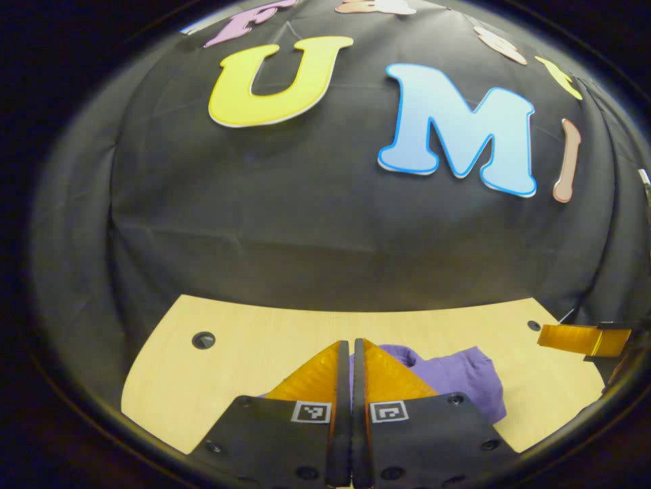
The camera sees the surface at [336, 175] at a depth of 0.406m.
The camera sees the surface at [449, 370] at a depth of 0.306m.
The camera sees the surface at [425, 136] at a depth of 0.351m.
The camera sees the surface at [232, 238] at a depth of 0.477m.
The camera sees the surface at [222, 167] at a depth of 0.412m.
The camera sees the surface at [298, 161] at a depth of 0.399m.
